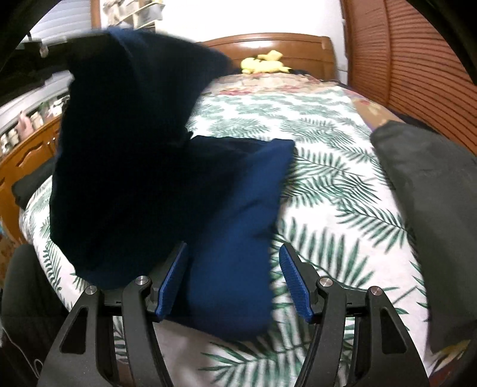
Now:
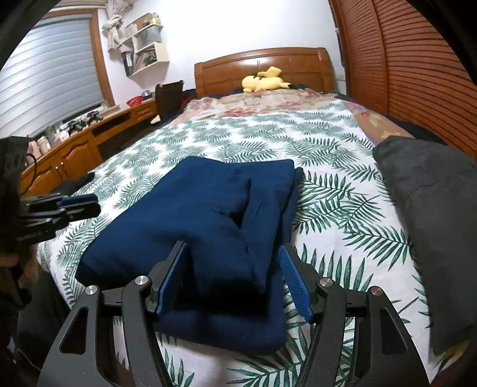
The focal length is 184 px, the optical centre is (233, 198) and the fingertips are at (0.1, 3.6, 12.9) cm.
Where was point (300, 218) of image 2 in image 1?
[290, 191]
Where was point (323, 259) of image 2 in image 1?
[314, 235]
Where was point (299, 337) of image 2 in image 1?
[283, 320]
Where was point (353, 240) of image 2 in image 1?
[347, 219]
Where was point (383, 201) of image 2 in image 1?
[379, 184]
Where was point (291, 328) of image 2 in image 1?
[275, 309]
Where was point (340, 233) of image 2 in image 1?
[333, 210]
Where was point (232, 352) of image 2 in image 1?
[208, 334]
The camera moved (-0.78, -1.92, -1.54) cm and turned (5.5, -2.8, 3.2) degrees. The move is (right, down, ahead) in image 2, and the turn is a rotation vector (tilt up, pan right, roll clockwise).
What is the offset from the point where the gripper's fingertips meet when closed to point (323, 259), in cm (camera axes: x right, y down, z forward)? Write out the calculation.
Match in image 1: (314, 235)
Lens distortion: too large to triangulate
Depth ≈ 17.9 cm
Right of the camera ≈ 10.1 cm
Down from the camera ≈ 6.8 cm
Offset = (right, down, depth) - fingertips = (10.1, 6.8, 17.9) - (0.1, 3.6, 12.9) = (10.0, 3.2, 5.0) cm
If I closed now, would that point be between the fingertips? no
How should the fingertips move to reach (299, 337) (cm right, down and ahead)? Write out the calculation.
Match in image 1: (283, 320)
Lens distortion: too large to triangulate
Depth ≈ 11.1 cm
Right of the camera ≈ 5.4 cm
Down from the camera ≈ 11.5 cm
Offset = (right, down, depth) - fingertips = (5.4, 11.5, 11.1) - (0.1, 3.6, 12.9) = (5.3, 7.9, -1.8) cm
If I closed now, would that point be between the fingertips? no
